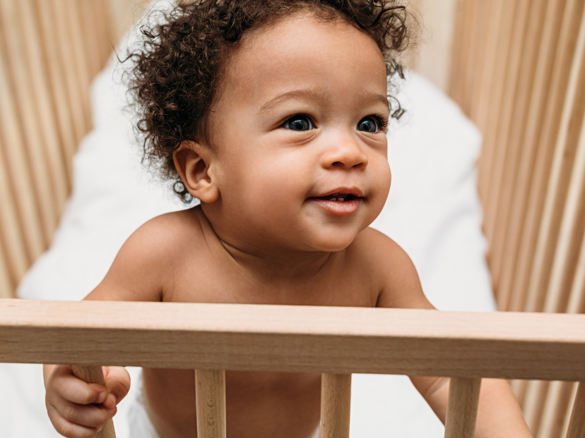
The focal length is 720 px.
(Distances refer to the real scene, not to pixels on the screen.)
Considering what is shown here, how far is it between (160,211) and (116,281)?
606 mm

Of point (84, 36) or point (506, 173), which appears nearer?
point (506, 173)

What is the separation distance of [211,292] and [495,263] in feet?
2.39

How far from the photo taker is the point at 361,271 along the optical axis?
76 centimetres

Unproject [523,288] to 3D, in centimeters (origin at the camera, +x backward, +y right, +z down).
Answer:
(-113, 36, 11)

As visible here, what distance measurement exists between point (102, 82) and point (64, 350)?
1241 millimetres

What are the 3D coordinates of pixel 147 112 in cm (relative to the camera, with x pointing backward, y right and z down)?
(-73, -15, -11)

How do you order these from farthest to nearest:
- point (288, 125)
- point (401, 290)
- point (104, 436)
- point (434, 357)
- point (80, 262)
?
point (80, 262)
point (401, 290)
point (288, 125)
point (104, 436)
point (434, 357)

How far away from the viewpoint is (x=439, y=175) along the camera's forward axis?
140 cm

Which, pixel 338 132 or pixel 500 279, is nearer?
pixel 338 132

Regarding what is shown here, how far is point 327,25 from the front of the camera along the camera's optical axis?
2.08 ft

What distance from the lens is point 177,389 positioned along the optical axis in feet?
2.46

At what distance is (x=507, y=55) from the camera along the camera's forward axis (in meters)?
1.28

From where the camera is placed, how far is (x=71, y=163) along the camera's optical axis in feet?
4.87

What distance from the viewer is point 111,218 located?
52.3 inches

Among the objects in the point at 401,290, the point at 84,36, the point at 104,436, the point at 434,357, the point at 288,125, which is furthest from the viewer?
the point at 84,36

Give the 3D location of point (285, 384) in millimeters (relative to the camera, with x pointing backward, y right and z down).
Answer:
(-743, -7, 171)

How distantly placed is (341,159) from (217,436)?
0.24 meters

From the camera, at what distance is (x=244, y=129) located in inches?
25.0

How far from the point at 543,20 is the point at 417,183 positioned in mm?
392

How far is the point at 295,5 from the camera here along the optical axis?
656 millimetres

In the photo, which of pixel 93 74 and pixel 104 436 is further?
pixel 93 74

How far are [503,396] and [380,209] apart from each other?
199 mm
